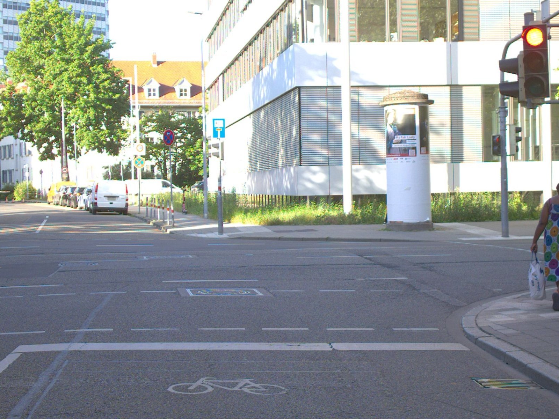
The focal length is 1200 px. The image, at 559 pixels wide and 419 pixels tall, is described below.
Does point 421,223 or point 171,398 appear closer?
point 171,398

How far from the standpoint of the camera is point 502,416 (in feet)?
27.2

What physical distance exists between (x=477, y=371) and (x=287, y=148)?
4391cm

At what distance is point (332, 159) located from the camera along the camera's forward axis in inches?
1857

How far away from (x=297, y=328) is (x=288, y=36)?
134 feet

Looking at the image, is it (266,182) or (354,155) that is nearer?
(354,155)

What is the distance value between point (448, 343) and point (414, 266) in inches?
375

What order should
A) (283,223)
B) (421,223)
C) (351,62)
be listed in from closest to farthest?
1. (421,223)
2. (283,223)
3. (351,62)

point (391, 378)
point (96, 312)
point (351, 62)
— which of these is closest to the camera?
point (391, 378)

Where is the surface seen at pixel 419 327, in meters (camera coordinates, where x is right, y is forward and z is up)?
(1.54, 13.21, -1.29)

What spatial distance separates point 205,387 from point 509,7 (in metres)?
41.1

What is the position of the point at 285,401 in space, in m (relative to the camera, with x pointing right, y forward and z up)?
(0.05, 8.75, -1.39)

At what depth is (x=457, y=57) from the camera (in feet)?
156

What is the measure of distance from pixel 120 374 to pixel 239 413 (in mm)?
1915

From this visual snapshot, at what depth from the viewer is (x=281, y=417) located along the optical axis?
8.19m

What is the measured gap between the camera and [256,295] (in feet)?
53.4

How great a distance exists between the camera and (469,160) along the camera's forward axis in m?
47.9

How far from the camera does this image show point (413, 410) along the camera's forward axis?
334 inches

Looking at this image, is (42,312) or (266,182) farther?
(266,182)

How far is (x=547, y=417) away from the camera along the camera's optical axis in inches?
327

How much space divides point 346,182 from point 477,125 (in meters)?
5.75

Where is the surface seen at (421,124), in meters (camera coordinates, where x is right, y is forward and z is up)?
(4.27, 36.14, 2.55)

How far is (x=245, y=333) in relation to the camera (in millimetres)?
12462
